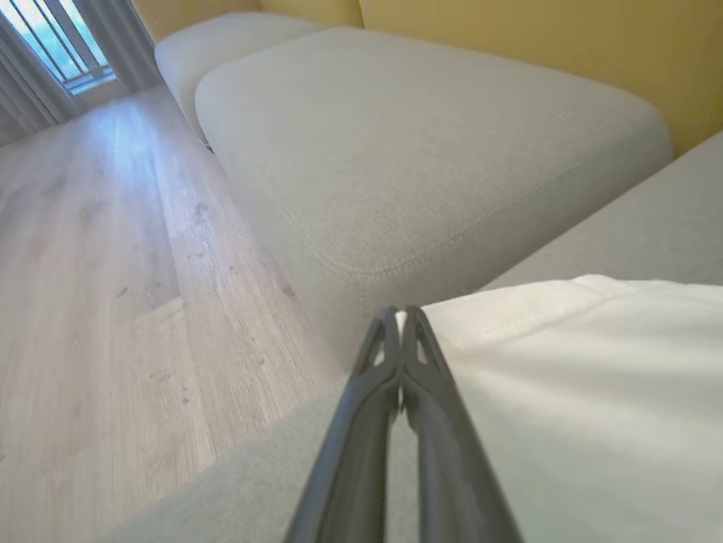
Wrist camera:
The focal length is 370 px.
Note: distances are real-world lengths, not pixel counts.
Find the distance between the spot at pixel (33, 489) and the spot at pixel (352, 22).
about 151.6 cm
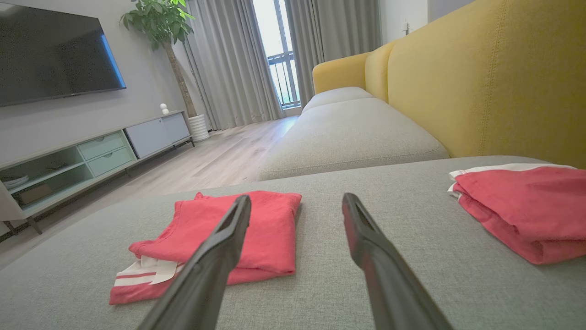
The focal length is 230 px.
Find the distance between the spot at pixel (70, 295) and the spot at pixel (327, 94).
about 222.5 cm
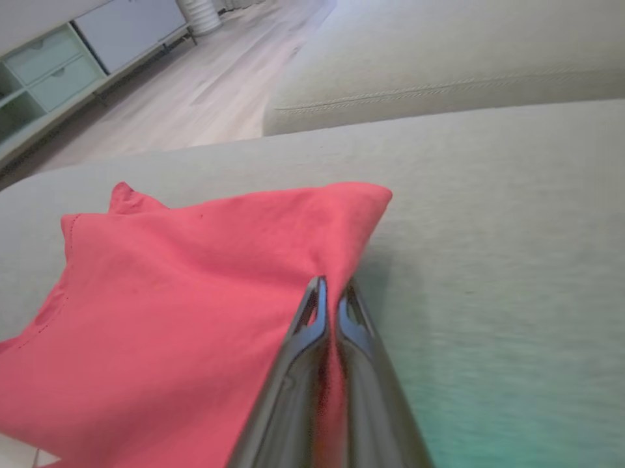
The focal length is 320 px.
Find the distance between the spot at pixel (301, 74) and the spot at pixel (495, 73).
about 26.2 cm
